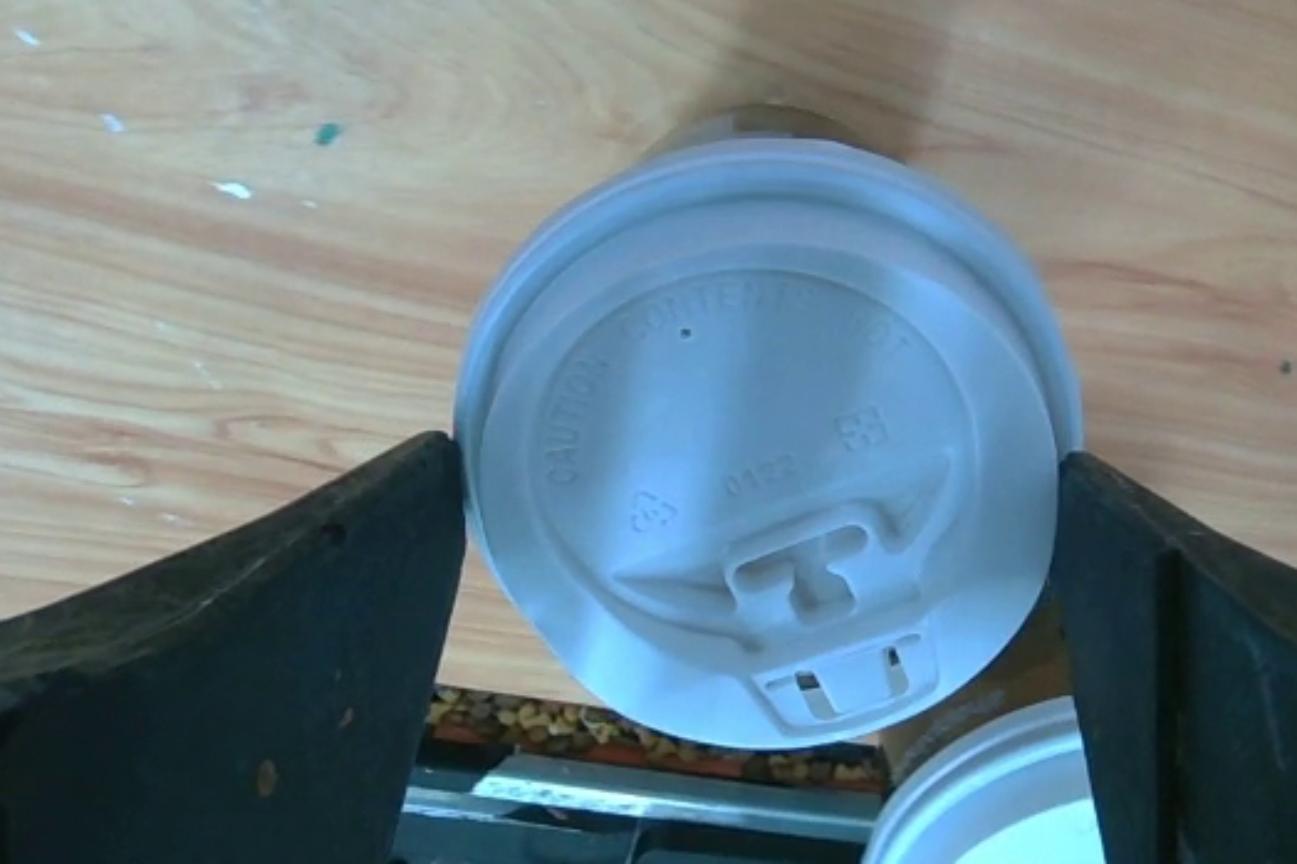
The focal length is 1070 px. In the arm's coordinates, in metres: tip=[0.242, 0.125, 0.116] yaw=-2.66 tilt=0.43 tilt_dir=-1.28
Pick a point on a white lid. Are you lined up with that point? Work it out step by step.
White lid: pixel (773, 419)
Spot straight below the gripper: (753, 461)
Offset right in the picture ≈ 0.002 m
Offset up in the picture ≈ 0.012 m
Picture right, in the arm's axes = (cos(yaw), sin(yaw)) = (cos(-2.66), sin(-2.66)) = (-0.886, -0.463)
Picture up, in the arm's axes = (-sin(yaw), cos(yaw)) = (0.463, -0.886)
Move = offset right · picture right + offset up · picture up = 0.002 · (-0.886, -0.463) + 0.012 · (0.463, -0.886) = (0.004, -0.012) m
Target = tip + move = (0.242, 0.125) + (0.004, -0.012) = (0.246, 0.113) m
Distance to move = √(0.004² + (-0.012)²) = 0.013 m
Lined up (within 0.02 m)? 0.013 < 0.02, so yes
